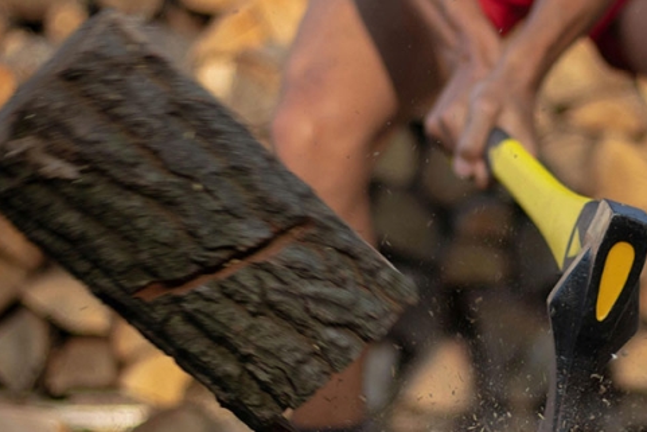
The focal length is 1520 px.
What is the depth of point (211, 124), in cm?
133.9
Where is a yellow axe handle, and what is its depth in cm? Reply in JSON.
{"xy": [537, 194], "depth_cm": 157.9}
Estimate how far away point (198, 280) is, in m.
1.372
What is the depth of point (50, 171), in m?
1.319
